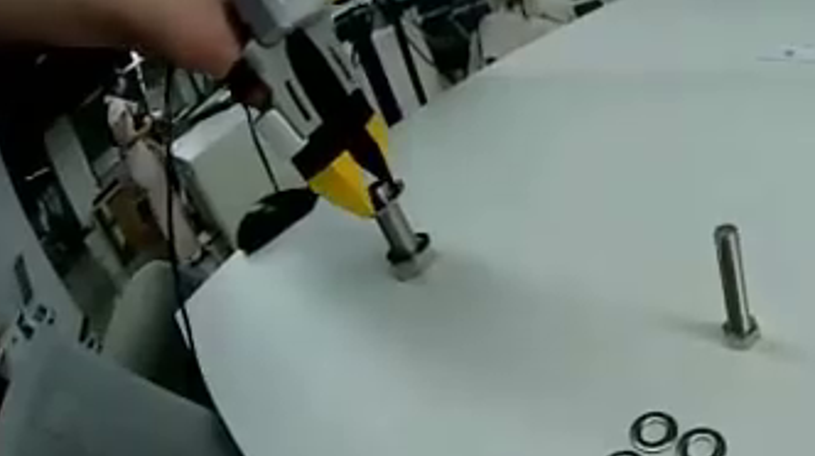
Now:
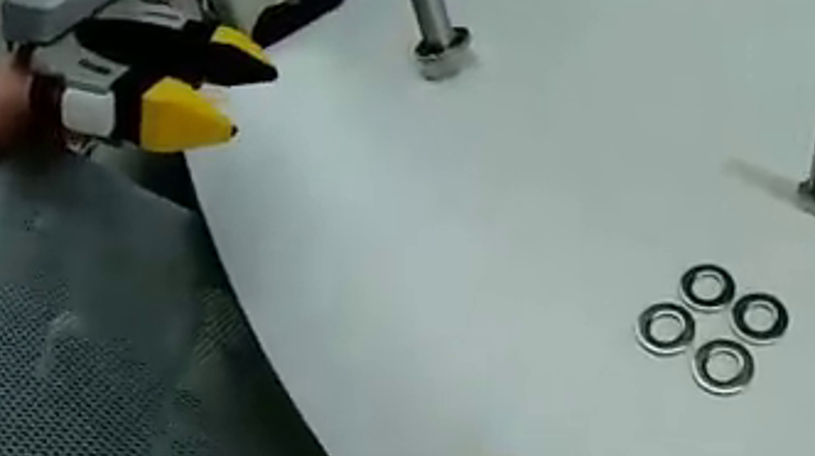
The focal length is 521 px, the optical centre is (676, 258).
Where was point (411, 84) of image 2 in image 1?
[384, 287]
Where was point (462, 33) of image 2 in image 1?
[424, 238]
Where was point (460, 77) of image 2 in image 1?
[426, 274]
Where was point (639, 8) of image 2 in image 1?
[572, 186]
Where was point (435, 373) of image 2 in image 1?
out of view
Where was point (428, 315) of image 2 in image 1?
out of view
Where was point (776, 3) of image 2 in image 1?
[692, 153]
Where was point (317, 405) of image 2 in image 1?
out of view
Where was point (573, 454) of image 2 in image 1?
out of view
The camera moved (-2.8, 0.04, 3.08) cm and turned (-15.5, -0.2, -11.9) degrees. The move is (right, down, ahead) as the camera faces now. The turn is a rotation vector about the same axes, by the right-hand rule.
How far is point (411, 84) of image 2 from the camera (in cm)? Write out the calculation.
In image 1: (384, 287)
Lens distortion: too large to triangulate
Depth by eye ~ 28.1 cm
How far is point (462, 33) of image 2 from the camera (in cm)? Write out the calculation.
In image 1: (424, 238)
Lens distortion: too large to triangulate
Depth by eye ~ 28.2 cm
